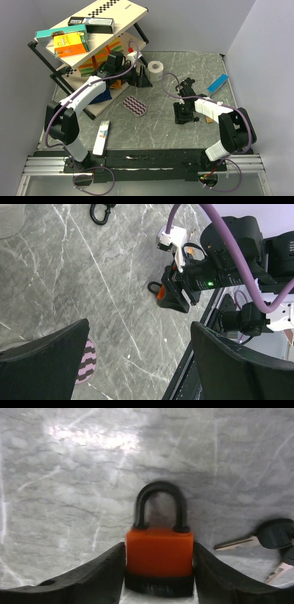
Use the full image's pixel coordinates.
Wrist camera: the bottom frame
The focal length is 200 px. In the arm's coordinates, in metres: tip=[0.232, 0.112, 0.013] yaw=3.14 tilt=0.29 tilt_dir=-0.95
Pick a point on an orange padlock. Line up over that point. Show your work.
Orange padlock: at (159, 552)
Where the gripper would land: (159, 545)
Error right in the image ≈ 0.005 m
Error up in the image ≈ 0.015 m (measured parallel to the ground, though from here the point appears below the landing spot)
Image right, in the arm's axes = (cos(yaw), sin(yaw)) = (cos(3.14), sin(3.14)) = (-1.000, 0.002)
Image up, in the arm's axes = (-sin(yaw), cos(yaw)) = (-0.002, -1.000)
Move = error right × image right + error up × image up = 0.005 × (-1.000, 0.002) + 0.015 × (-0.002, -1.000) = (-0.005, -0.015) m
Target = tip + move = (0.232, 0.112) + (-0.005, -0.015) = (0.227, 0.097) m
Distance to move = √((-0.005)² + (-0.015)²) = 0.016 m
Lined up to begin with (within 0.02 m)? 0.016 < 0.02, so yes
